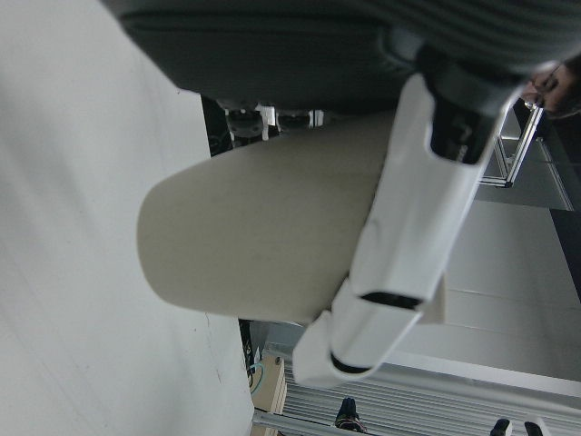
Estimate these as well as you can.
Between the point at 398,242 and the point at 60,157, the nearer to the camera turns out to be the point at 398,242.
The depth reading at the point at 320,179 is 4.4 inches.
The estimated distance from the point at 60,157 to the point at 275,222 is 12.4 inches.
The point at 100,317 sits 17.5 inches from the camera.
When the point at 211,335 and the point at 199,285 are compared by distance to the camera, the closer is the point at 199,285.
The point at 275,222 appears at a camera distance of 4.5 inches.
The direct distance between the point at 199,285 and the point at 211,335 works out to 28.4 inches.
